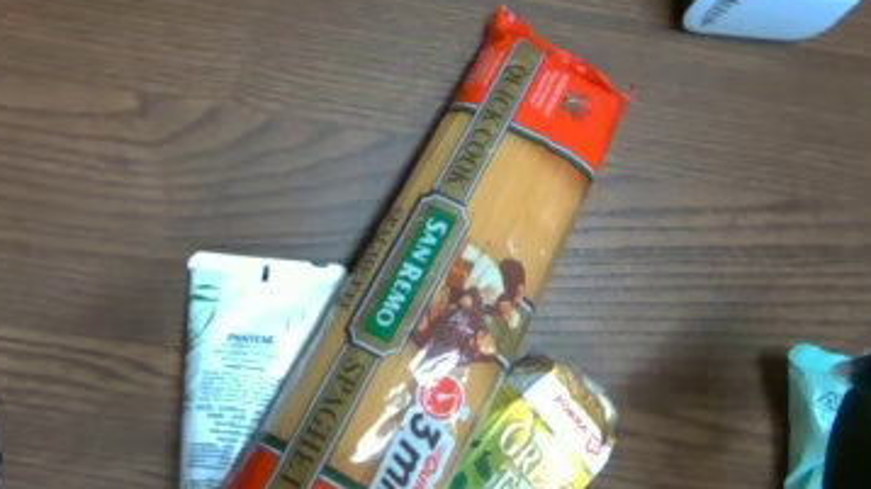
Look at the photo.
Tell the distance of the fingers tips to the yellow-green packet. Use centimeters.
27.2 cm.
The cream tube at pixel (259, 298): left or right of the hand?
Left.
how much further does the gripper need to advance to be level with the cream tube at pixel (259, 298)
Use centimeters.
23.0 cm.
